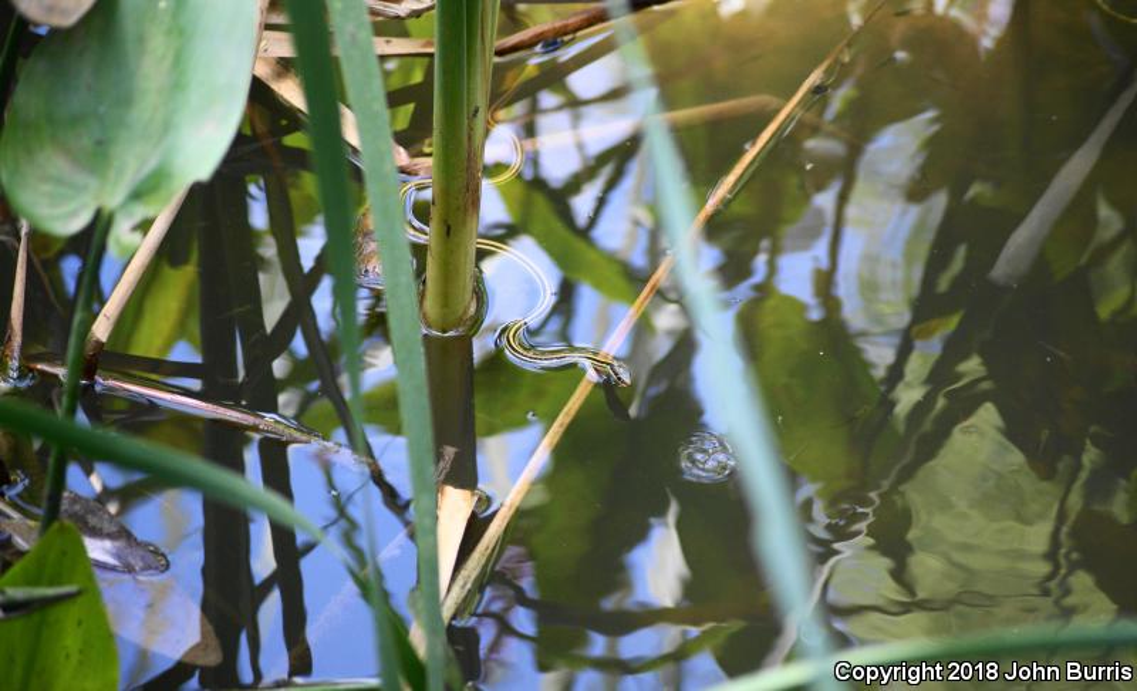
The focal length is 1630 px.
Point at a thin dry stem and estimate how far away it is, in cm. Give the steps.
Location: (621, 336)
Edge pixels: (442, 617), (881, 3)
Span in pixels = √((881 − 442)² + (617 − 3)²) = 755 px
Real span ≈ 28.0 cm
Distance = focal length × real span ÷ span in pixels = 1630 × 28.0 ÷ 755 = 60.5 cm
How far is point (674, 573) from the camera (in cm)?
56.6
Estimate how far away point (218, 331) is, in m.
0.648
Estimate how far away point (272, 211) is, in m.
0.704
